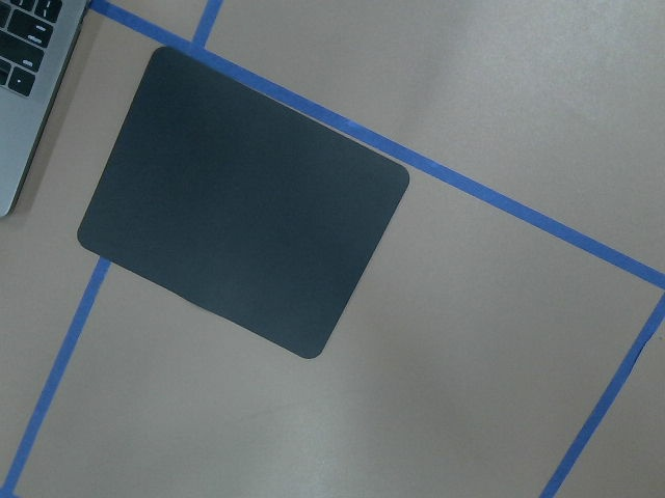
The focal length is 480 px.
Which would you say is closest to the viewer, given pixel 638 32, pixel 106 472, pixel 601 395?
pixel 638 32

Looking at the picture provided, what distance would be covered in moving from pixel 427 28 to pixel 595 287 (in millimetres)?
227

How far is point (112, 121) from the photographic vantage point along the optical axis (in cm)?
35.8

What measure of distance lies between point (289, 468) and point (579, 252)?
282 mm

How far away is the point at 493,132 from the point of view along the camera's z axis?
346 mm

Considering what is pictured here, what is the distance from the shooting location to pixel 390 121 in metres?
0.35

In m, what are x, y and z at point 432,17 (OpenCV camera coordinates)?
(0.070, -0.163, 0.338)

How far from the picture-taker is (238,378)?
1.247 ft

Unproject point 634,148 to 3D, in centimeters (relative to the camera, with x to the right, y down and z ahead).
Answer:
(21.7, -7.1, 34.3)

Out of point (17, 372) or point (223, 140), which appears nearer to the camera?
point (223, 140)

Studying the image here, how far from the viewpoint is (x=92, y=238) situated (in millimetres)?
370

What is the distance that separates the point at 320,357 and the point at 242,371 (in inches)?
2.49

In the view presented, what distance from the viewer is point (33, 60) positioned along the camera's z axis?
34.6cm

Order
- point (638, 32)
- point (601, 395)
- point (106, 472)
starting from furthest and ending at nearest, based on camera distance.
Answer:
point (106, 472) → point (601, 395) → point (638, 32)

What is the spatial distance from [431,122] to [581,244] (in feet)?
0.47

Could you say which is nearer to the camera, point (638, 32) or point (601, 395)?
point (638, 32)

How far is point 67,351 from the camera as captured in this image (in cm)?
38.4

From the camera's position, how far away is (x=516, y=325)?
364 mm

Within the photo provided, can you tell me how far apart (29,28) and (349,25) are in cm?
23.0

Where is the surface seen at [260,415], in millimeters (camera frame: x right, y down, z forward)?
(-58, 135, 383)

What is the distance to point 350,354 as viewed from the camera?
37.3 cm

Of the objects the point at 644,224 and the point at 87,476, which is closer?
the point at 644,224

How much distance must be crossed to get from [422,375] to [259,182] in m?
0.19
